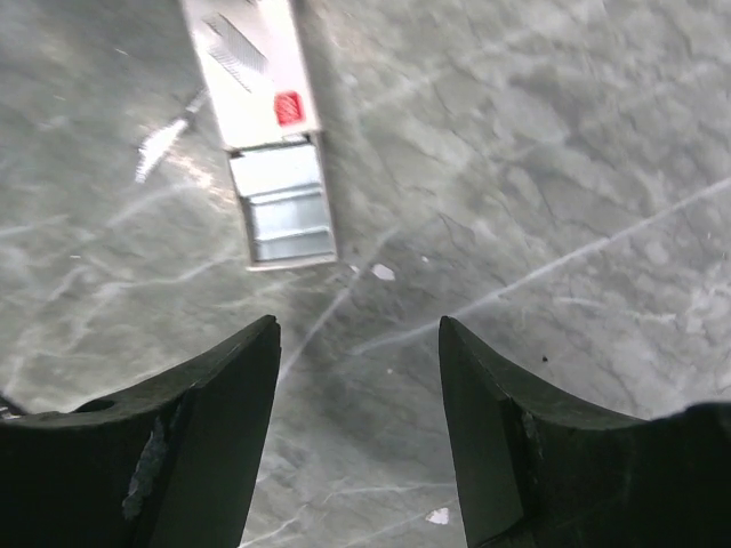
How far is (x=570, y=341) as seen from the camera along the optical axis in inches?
6.61

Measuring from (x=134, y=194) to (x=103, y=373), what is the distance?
0.07 m

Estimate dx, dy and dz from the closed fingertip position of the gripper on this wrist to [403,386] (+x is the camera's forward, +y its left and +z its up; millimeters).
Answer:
(22, -17, -25)

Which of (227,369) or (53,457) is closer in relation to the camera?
(53,457)

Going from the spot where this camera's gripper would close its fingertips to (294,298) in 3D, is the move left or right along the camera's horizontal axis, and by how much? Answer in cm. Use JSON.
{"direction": "left", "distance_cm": 2.4}

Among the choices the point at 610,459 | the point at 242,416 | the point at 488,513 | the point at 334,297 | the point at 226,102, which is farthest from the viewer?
the point at 334,297

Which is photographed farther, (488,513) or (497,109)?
(497,109)

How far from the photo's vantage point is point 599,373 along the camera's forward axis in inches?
6.73

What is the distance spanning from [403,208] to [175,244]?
0.267 feet

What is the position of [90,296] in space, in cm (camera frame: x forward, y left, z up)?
(16.2, 10.3, -0.9)

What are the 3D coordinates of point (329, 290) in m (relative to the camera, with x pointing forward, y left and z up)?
(0.162, 0.016, -0.007)

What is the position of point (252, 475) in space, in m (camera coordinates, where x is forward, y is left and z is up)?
(0.118, 0.032, -0.054)

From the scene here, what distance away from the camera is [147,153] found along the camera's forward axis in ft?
0.50

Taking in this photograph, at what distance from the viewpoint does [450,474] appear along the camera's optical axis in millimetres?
181

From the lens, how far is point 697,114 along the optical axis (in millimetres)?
150

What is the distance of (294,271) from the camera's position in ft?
0.53

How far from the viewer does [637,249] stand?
0.16 m

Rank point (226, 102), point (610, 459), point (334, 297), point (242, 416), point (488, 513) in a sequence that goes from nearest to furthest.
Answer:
point (610, 459)
point (488, 513)
point (242, 416)
point (226, 102)
point (334, 297)

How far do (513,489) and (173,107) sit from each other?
0.15m

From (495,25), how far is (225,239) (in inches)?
4.49

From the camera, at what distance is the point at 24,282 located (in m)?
0.16

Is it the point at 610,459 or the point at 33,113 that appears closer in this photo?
the point at 610,459

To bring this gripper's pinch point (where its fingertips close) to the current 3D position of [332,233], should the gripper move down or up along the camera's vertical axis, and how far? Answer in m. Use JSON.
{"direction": "up", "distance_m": 0.032}

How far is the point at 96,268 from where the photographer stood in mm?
160

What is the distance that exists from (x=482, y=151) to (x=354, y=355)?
0.09 metres

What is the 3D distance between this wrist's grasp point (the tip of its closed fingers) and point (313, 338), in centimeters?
2.5

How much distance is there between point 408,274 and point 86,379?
0.13 meters
